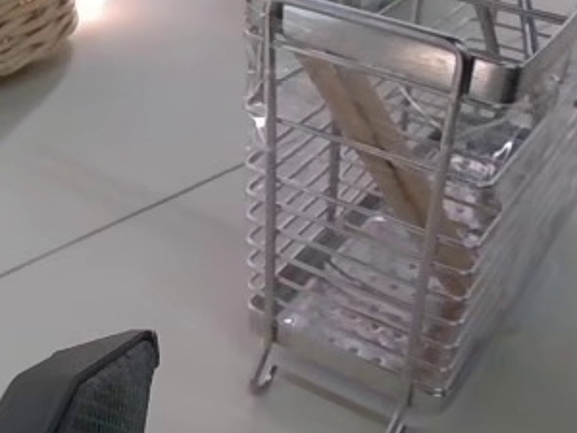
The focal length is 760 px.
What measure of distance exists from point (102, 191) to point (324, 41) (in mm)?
213

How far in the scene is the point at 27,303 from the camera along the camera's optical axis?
1.027 ft

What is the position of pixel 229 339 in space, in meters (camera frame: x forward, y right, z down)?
(0.299, -0.023, 0.049)

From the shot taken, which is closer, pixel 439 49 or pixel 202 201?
pixel 439 49

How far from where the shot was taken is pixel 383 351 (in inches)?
10.71

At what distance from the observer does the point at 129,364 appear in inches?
3.61

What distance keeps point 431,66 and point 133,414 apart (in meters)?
0.122

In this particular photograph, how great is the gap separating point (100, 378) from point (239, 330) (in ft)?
0.736

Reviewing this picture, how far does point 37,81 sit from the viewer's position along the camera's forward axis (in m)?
0.485

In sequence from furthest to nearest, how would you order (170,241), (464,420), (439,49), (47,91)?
(47,91) → (170,241) → (464,420) → (439,49)

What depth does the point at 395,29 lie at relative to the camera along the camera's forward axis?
0.186 metres

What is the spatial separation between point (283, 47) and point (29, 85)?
316mm

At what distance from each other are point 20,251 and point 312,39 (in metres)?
0.198

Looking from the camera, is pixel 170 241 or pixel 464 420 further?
pixel 170 241

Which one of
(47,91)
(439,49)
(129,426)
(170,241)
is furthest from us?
(47,91)

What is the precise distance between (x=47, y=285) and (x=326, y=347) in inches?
5.05

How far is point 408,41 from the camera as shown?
18.5 centimetres

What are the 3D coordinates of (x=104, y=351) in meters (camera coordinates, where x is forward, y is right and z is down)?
(0.088, -0.021, 0.016)

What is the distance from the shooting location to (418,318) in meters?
0.239

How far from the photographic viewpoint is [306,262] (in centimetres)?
28.7

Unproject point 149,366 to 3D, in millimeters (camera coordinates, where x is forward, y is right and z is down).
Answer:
(100, -18, 20)

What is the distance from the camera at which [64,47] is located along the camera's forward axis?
20.82 inches
